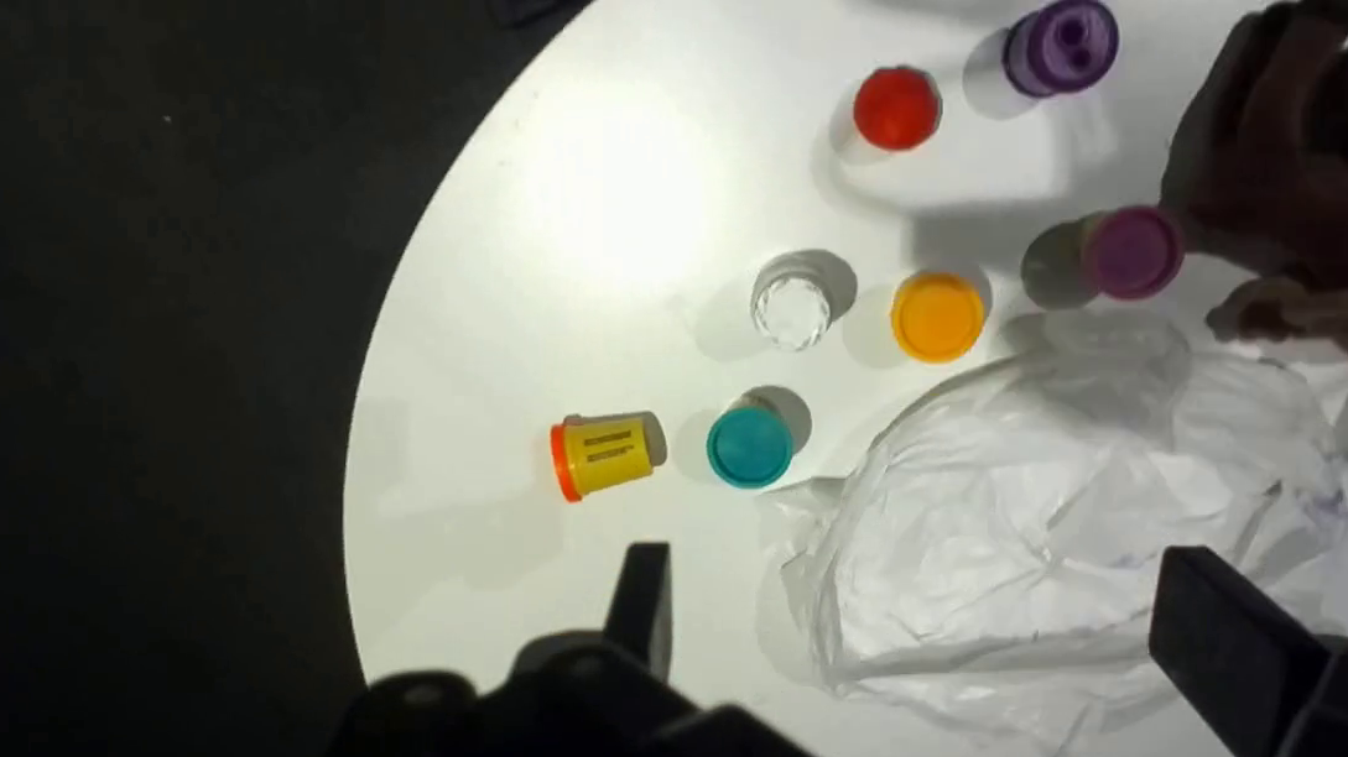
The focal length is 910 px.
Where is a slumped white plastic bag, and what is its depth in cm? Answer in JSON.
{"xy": [1118, 447], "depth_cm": 53.5}
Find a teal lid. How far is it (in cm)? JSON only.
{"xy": [749, 437], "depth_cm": 53.3}
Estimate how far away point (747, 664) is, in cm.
64.6
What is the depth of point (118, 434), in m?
1.44
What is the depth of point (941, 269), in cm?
54.8
